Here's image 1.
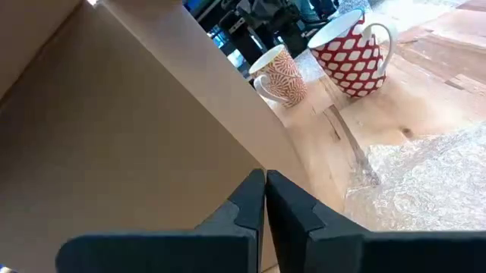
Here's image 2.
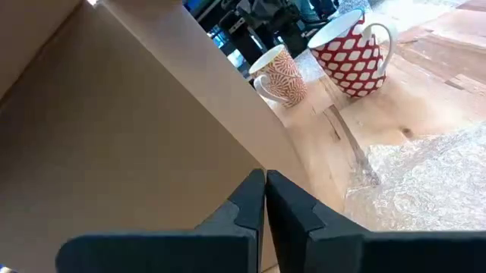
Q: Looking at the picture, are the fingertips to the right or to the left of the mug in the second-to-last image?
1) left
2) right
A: 1
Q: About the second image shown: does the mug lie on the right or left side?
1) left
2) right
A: 2
